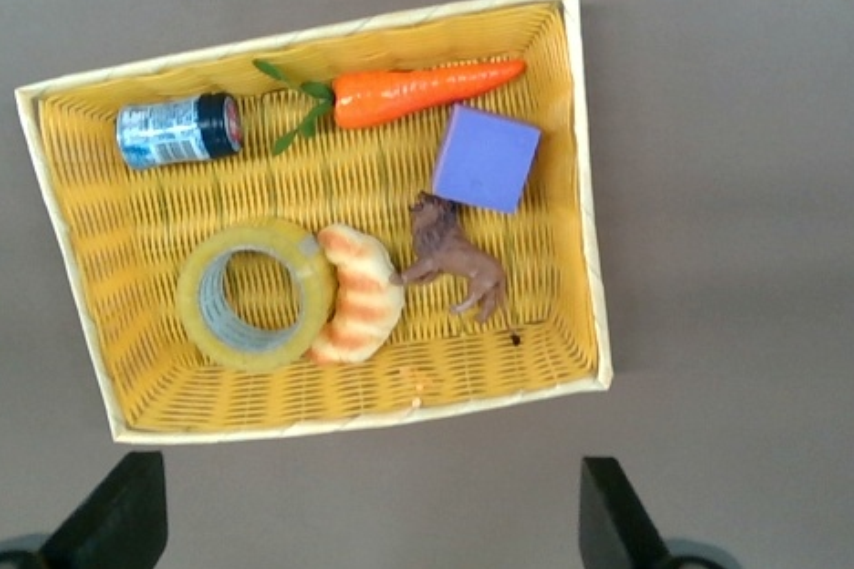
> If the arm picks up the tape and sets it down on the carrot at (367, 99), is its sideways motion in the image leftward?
No
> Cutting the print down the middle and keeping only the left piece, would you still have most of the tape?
Yes
